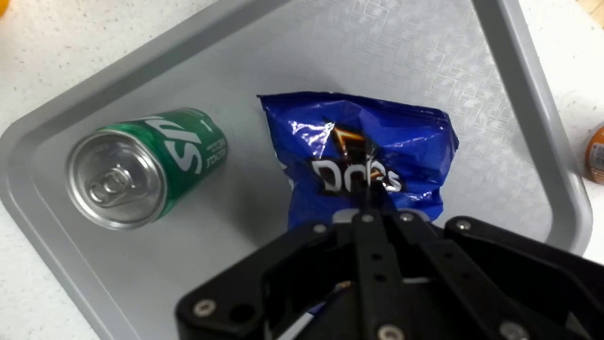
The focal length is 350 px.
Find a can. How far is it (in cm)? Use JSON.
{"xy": [143, 159], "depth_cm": 17.4}
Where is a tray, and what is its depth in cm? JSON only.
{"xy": [393, 50], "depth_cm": 25.4}
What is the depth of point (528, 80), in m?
0.25
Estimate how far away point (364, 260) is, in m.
0.10
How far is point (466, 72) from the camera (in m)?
0.26
